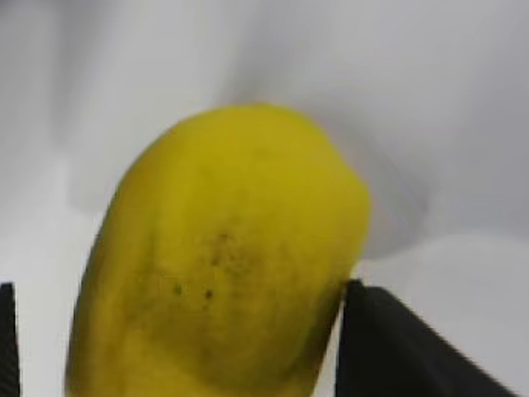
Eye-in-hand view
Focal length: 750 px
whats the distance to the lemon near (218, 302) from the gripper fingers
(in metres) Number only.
0.011
